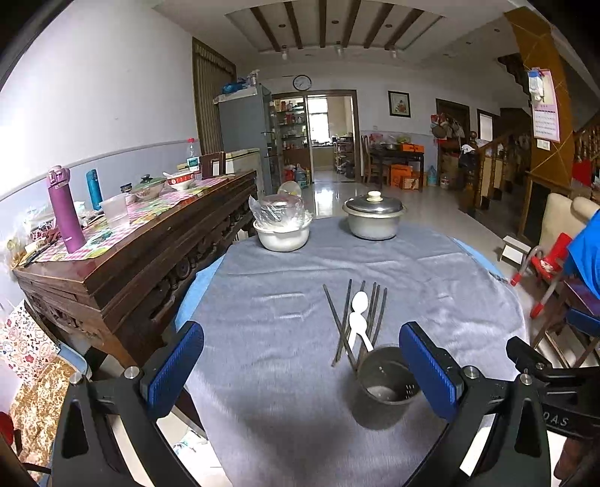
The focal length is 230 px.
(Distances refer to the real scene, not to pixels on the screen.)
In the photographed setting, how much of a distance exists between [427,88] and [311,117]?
2800 millimetres

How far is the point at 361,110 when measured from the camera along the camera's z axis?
3977 mm

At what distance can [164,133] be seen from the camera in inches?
64.19

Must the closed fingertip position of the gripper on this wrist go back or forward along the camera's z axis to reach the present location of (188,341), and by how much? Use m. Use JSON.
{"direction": "back", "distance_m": 0.037}

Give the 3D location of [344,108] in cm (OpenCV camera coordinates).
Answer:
(96.3, -321.8, 415.2)

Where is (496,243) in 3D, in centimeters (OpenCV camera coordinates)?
(217.7, -15.3, 185.6)

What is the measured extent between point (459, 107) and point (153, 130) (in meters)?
5.860

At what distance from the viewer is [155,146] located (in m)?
1.537

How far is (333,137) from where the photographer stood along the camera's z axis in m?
4.607

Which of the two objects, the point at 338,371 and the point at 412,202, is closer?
the point at 338,371

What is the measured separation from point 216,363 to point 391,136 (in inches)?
202.63

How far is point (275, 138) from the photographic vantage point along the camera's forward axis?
3491 millimetres

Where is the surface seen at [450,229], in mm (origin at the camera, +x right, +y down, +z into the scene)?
(1739, -316, 2243)

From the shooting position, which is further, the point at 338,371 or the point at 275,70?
the point at 275,70

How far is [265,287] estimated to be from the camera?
1.795 ft

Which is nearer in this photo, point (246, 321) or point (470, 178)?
point (246, 321)

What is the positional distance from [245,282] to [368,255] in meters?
0.351

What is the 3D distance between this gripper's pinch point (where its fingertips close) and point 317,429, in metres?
0.228

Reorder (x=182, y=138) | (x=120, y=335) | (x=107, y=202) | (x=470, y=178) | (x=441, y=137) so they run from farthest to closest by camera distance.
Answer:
(x=441, y=137) > (x=470, y=178) > (x=182, y=138) > (x=107, y=202) > (x=120, y=335)

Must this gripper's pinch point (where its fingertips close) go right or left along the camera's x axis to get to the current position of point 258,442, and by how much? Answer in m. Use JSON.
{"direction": "left", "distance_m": 0.054}

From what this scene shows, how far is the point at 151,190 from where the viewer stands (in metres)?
0.744

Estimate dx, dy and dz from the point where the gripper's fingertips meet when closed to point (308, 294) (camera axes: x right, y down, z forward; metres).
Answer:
(0.020, 0.050, 0.382)

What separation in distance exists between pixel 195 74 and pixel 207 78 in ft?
1.197

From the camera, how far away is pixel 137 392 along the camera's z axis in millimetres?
55

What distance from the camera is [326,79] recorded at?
12.155ft

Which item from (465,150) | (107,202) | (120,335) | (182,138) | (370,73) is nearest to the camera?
(120,335)

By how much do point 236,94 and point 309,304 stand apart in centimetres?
318.6
